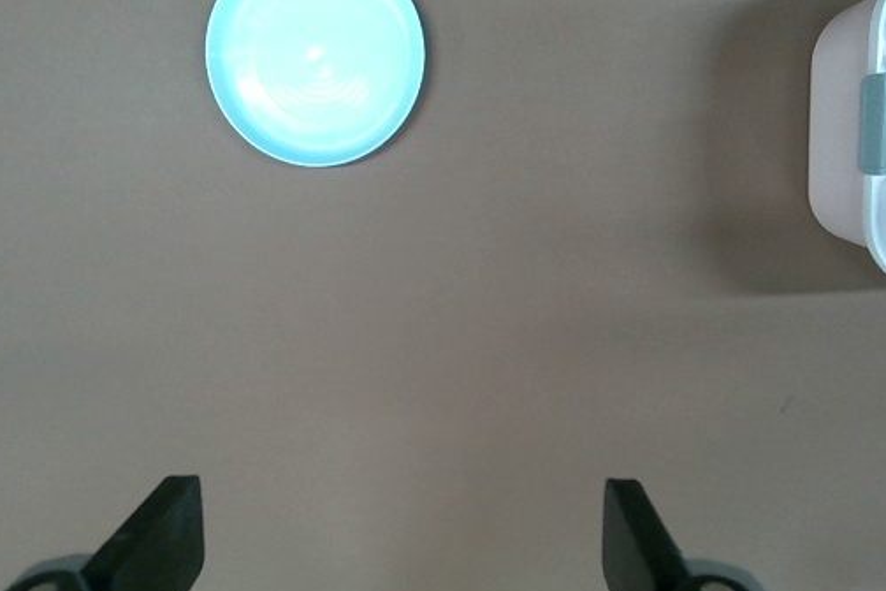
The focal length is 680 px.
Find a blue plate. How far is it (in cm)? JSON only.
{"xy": [317, 32], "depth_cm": 57.7}
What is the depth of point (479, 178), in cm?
60.0
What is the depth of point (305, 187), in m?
0.605
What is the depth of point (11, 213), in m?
0.615
